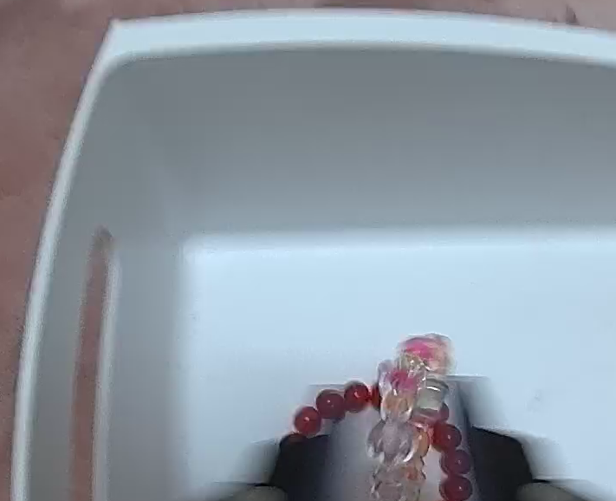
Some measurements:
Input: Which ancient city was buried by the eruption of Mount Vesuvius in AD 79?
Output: Pompeii
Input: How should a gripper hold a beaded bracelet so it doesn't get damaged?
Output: Gently, without pulling or stretching it.
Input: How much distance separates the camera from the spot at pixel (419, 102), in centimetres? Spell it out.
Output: Fifteen centimetres.
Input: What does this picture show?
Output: A gripper is holding beaded jewellery, some of it red and some clear and pink, over a white container on a reddish-brown surface.
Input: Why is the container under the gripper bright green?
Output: It isn't green; the container is white.
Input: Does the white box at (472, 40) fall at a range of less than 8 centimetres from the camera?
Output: No.
